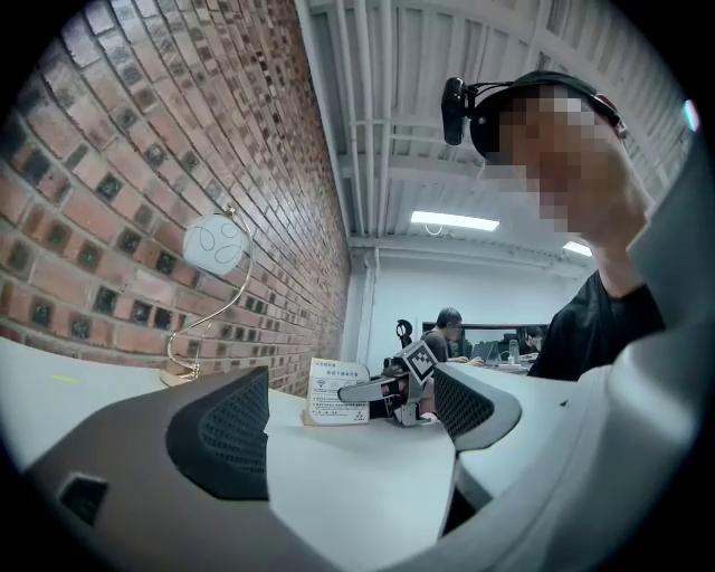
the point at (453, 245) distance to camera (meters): 2.8
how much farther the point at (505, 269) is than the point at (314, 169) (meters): 2.0
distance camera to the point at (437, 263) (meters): 3.1
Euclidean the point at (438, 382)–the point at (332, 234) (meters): 1.7
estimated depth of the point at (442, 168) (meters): 1.6
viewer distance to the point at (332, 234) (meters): 1.7
